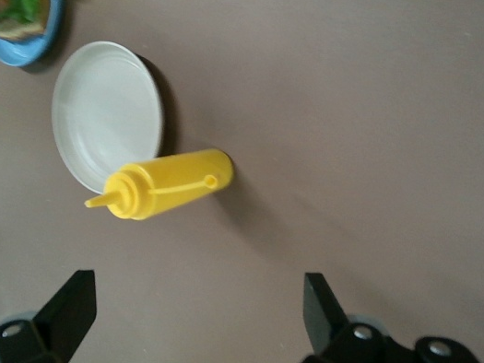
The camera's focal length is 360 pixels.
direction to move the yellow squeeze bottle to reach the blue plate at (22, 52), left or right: left
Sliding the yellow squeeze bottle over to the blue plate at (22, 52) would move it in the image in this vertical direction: up.
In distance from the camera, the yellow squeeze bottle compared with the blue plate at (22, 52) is closer.
